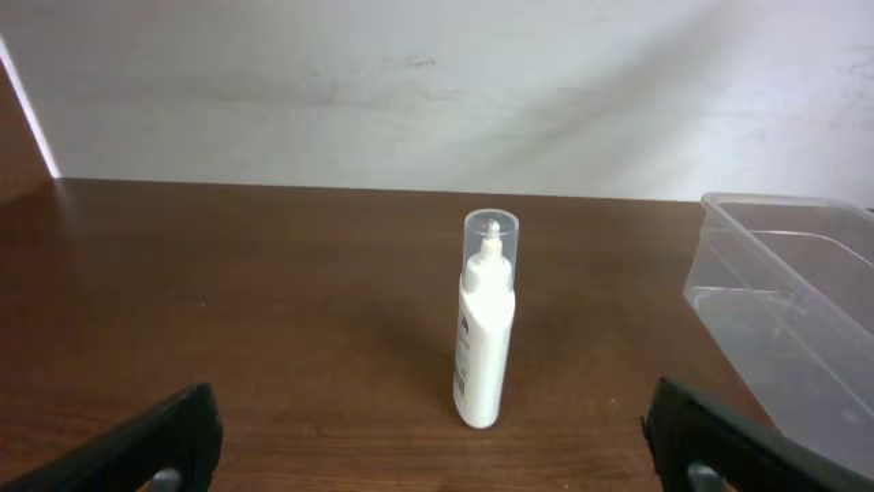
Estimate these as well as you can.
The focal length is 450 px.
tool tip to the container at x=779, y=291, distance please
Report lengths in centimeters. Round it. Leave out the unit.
30
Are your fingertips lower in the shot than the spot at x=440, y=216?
yes
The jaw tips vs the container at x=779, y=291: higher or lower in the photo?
lower
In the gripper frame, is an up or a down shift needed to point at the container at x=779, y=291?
down
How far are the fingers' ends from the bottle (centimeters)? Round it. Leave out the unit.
15
